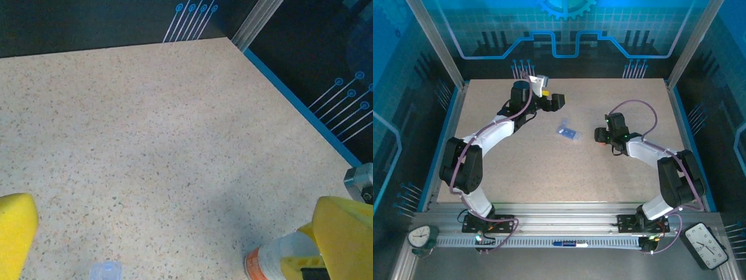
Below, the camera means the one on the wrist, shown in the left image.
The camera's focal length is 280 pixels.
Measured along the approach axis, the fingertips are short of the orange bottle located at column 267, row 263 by 0.133 m.
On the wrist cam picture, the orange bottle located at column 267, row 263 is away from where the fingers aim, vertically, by 0.224 m down.
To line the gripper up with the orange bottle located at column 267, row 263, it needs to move 0.106 m right.
